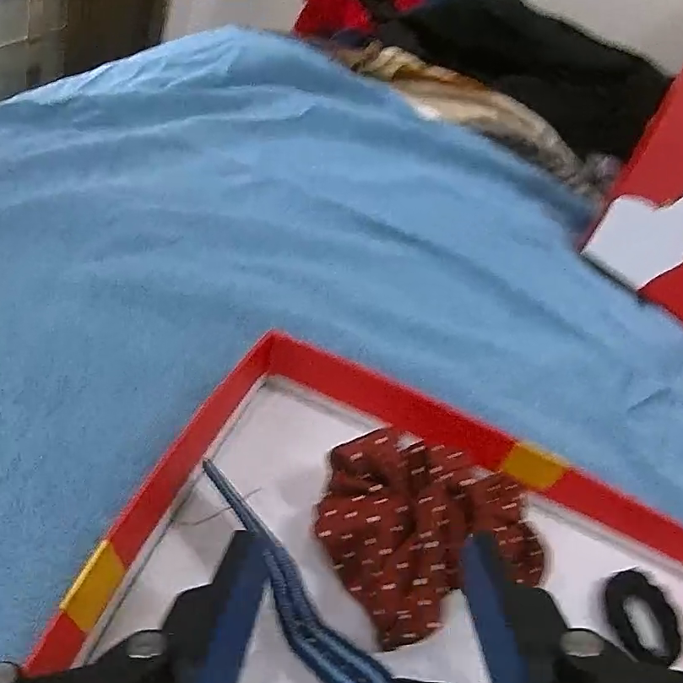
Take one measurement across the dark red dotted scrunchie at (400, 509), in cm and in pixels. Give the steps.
True span ~ 5.9 cm
Edge pixels: (380, 430), (455, 588)
Apparent span = sqrt((455 - 380)**2 + (588 - 430)**2) = 175 px
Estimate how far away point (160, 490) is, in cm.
15.2
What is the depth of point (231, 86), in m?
0.388
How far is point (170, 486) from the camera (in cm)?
15.9
